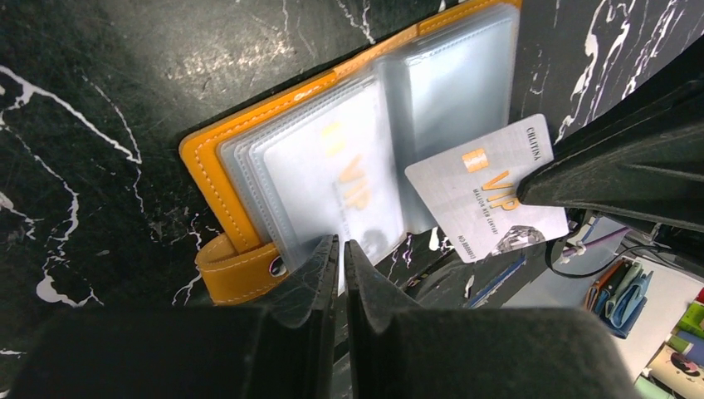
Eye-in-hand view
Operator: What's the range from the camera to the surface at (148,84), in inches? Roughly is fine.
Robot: 4
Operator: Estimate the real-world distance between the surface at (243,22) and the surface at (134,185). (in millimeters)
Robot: 58
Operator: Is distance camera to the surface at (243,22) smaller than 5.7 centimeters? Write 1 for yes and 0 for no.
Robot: 0
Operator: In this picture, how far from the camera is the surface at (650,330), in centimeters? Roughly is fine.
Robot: 229
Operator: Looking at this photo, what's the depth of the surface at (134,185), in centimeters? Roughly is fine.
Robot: 11
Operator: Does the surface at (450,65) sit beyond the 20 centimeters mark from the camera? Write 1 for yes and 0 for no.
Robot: 0
